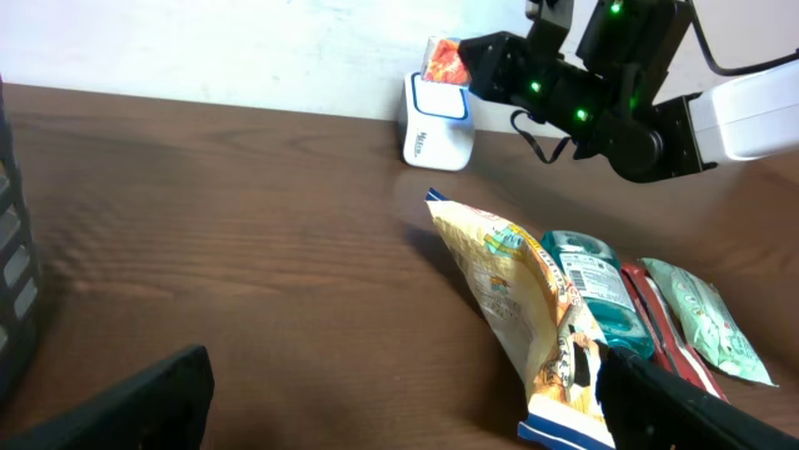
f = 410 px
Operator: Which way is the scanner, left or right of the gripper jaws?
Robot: Right
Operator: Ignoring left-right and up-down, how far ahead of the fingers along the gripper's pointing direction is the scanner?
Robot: 0.427 m
